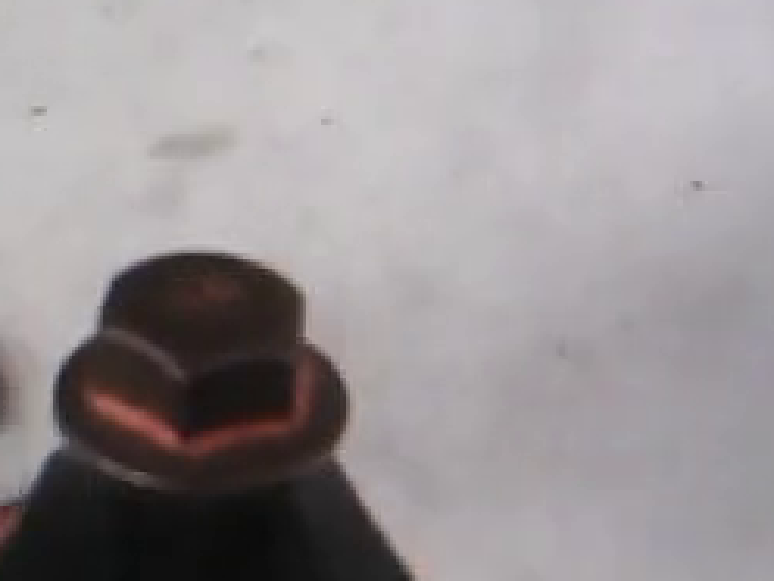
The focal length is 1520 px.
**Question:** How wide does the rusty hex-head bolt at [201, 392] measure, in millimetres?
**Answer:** 19 mm

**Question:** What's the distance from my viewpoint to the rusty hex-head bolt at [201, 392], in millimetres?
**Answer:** 98 mm

